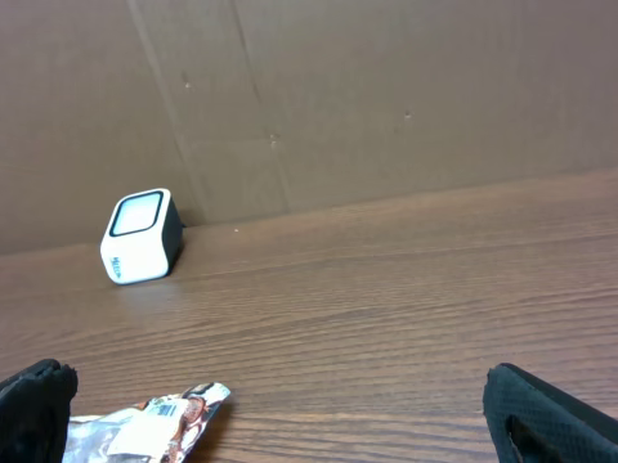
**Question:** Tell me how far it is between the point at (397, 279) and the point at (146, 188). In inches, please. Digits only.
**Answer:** 18

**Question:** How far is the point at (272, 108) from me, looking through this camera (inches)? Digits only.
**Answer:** 23

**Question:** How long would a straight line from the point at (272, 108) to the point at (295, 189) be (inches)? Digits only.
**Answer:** 5

